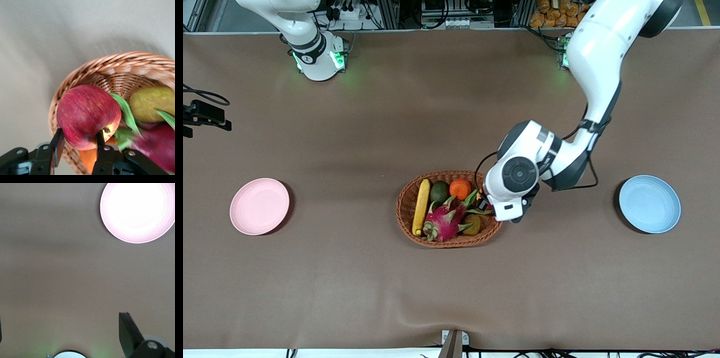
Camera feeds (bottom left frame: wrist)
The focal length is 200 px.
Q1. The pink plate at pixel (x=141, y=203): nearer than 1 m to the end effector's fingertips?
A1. yep

